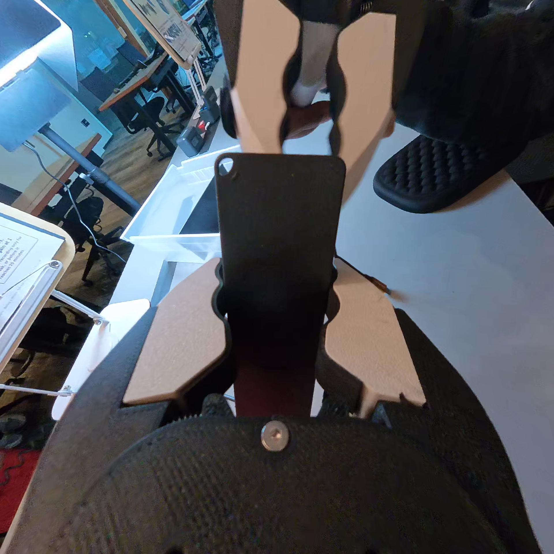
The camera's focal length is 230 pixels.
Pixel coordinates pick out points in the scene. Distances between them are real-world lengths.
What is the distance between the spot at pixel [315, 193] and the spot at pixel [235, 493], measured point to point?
8.4 centimeters

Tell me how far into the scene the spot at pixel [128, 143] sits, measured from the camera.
440.3 centimeters

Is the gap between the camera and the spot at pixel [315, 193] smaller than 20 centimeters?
Yes

